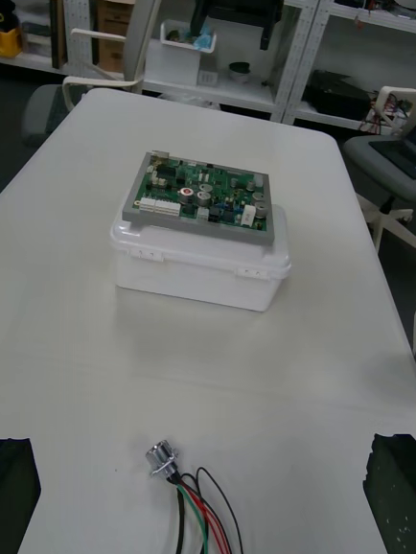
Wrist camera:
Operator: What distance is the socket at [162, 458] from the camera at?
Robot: 16.1 inches.
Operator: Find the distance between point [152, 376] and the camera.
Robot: The camera is 19.2 inches from point [152, 376].
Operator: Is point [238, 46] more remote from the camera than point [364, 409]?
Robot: yes
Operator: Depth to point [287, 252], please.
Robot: The camera is 21.0 inches from point [287, 252].
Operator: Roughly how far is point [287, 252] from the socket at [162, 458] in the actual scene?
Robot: It's about 12.2 inches.
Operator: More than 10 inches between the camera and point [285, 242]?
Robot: yes
